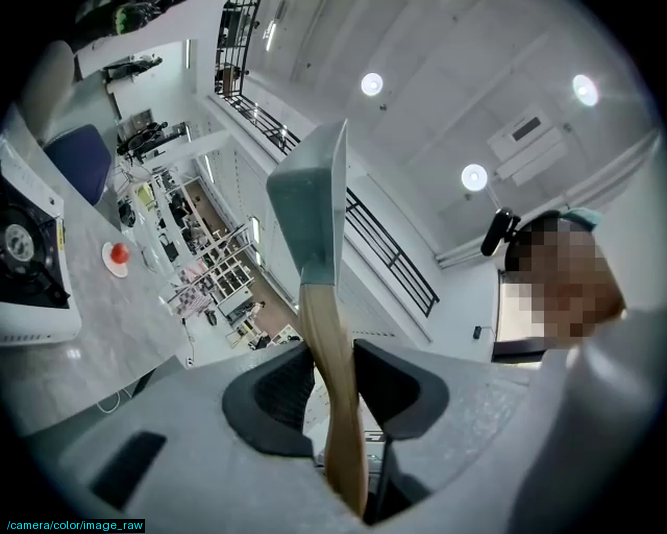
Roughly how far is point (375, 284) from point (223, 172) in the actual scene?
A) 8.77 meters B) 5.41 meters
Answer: B)
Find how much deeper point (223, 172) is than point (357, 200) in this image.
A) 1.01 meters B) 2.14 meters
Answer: A)
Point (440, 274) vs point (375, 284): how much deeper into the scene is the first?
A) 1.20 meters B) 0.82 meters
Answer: A)
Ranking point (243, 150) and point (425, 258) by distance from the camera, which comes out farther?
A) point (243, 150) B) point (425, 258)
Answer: B)
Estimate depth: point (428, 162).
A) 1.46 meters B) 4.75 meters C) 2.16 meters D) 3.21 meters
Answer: D)
